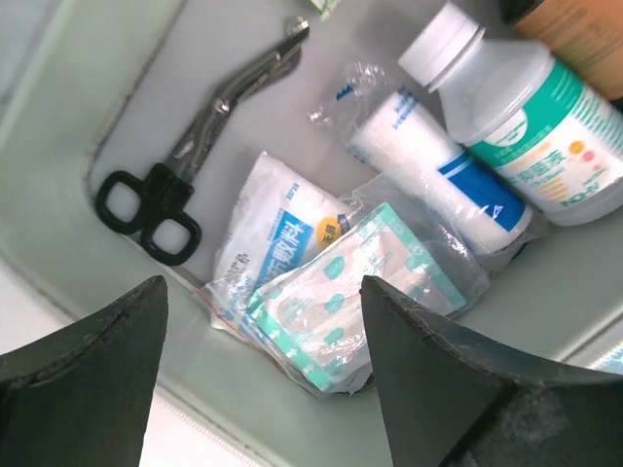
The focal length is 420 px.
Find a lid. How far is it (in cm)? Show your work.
Position in the image: (451, 31)
Endpoints: (423, 30), (455, 59)
Size in pixels = √((455 - 423)² + (59 - 30)²) = 43 px
Real size ≈ 1.6 cm
Distance from the camera = focal length · real size / size in pixels = 420 · 1.6 / 43 = 15.6 cm
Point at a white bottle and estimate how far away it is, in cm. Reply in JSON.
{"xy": [534, 122], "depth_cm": 15.3}
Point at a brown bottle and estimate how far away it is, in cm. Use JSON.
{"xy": [611, 36], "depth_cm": 14.4}
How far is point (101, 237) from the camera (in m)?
0.229
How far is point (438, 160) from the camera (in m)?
0.175
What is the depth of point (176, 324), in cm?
21.1
